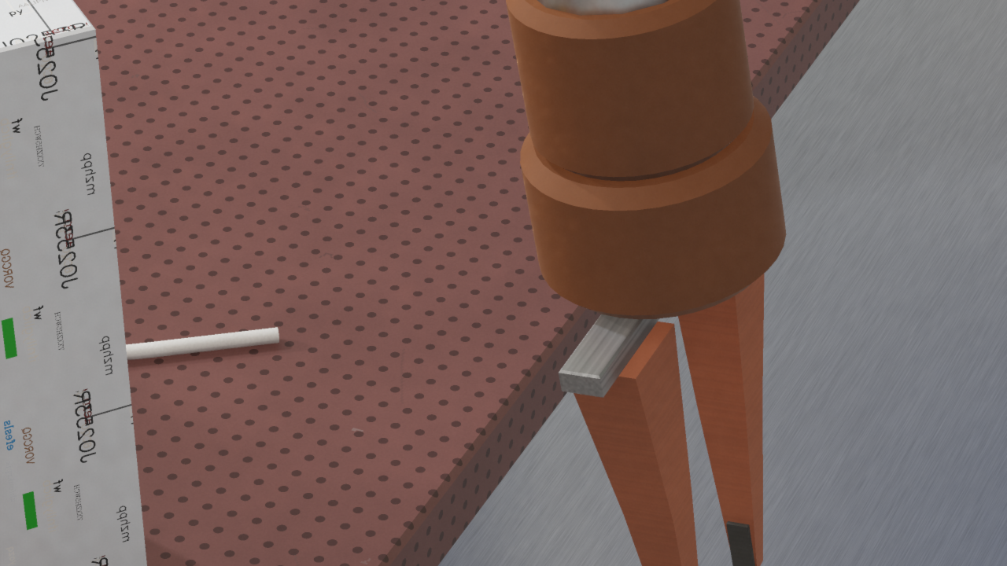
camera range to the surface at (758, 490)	31.7 in
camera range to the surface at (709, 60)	27.5 in
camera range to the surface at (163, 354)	41.2 in
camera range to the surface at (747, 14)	48.3 in
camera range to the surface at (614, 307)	28.5 in
